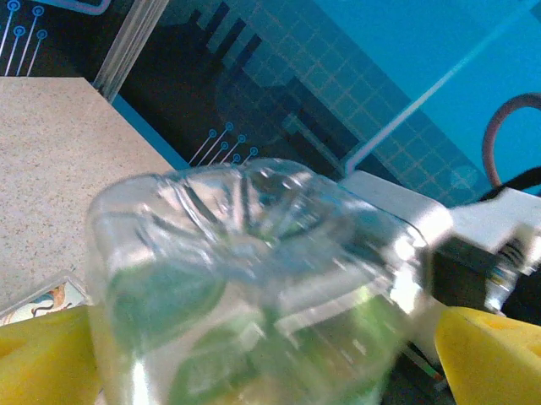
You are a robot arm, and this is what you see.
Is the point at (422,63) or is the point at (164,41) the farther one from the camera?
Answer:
The point at (164,41)
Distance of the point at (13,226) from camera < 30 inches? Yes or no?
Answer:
Yes
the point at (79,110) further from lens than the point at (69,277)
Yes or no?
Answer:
Yes
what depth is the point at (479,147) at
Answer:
Approximately 21.7 inches
